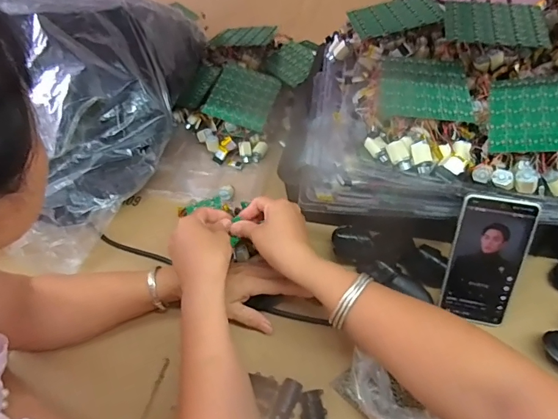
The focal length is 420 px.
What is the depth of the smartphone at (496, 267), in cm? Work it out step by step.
Edge pixels: (504, 197), (472, 321)
Physical span parallel to the image plane ≈ 14.9 cm
Apparent span = √((504 - 472)² + (321 - 197)²) = 128 px
Depth = focal length · physical span / apparent span = 420 · 14.9 / 128 = 48.9 cm
